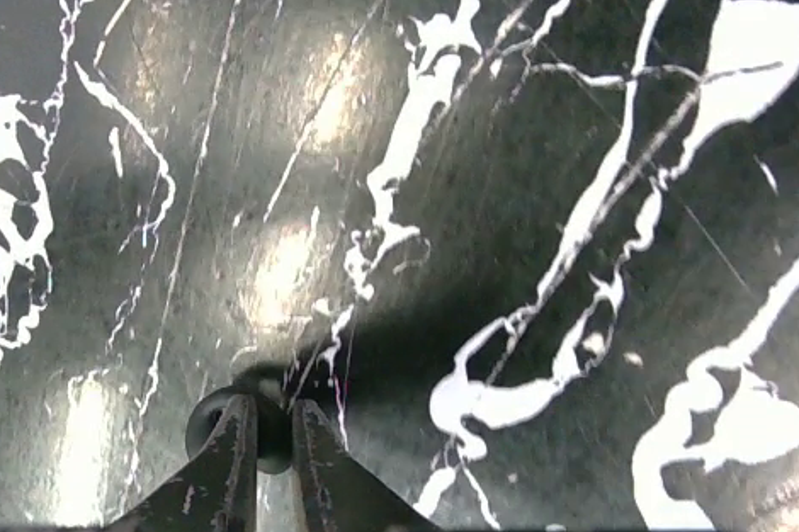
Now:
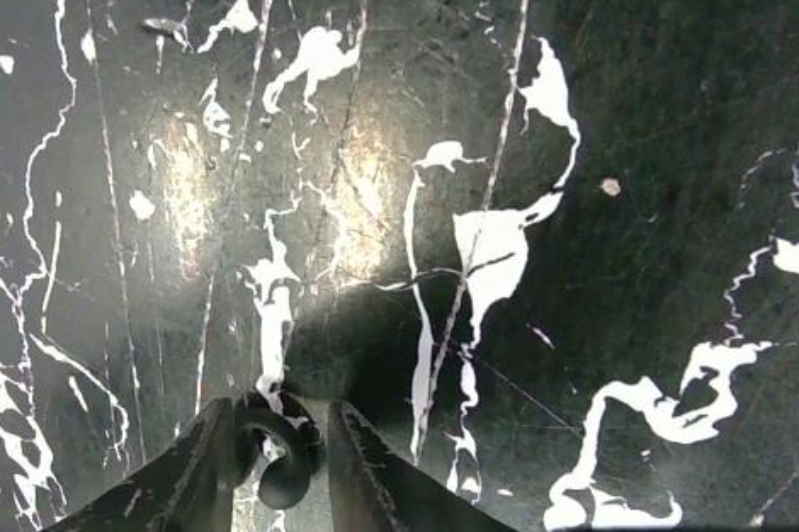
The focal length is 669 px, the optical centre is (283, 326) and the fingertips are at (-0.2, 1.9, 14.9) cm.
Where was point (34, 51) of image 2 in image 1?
out of view
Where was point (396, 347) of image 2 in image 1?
[573, 159]
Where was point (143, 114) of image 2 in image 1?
out of view
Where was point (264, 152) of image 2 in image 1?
out of view
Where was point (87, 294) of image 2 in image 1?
[176, 21]
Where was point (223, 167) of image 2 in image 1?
out of view
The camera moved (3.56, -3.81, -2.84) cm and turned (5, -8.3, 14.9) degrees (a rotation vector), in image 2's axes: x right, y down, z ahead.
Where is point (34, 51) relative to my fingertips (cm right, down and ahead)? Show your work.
In image 1: out of view, so can't triangulate
Depth ~ 15.5 cm
Right of the camera = (x - centre x) * depth / focal length = (34 - 283) * 15.5 / 669 = -5.8 cm
Down from the camera = (y - centre y) * depth / focal length = (51 - 326) * 15.5 / 669 = -6.4 cm
Offset = (right, down, depth) - fingertips = (-5.8, -6.4, 15.5) - (-0.2, 1.9, 14.9) = (-5.6, -8.3, 0.6) cm
Would the fingertips close on that exact spot? no
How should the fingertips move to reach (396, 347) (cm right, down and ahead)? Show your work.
In image 1: (573, 159)
Lens distortion: small
Without the rotation = (573, 159) rotated by (-5, 8.3, -14.9) degrees = (637, 125)
Shift in x = 637 - 396 = 241 px
Pixels from centre = 637 - 283 = 354 px
Depth = (focal length * move right - pixels from centre * move ahead) / shift = (669 * 3.56 - 354 * (-2.84)) / 241 = (2381.64 - (-1005.36)) / 241 = 3387 / 241 = 14.1 cm
Right of the camera = (x - centre x) * depth / focal length = (396 - 283) * 14.1 / 669 = 2.4 cm
Down from the camera = (y - centre y) * depth / focal length = (347 - 326) * 14.1 / 669 = 0.4 cm
Offset = (right, down, depth) - fingertips = (2.4, 0.4, 14.1) - (-0.2, 1.9, 14.9) = (2.6, -1.5, -0.8) cm
Would the fingertips close on that exact spot? maybe
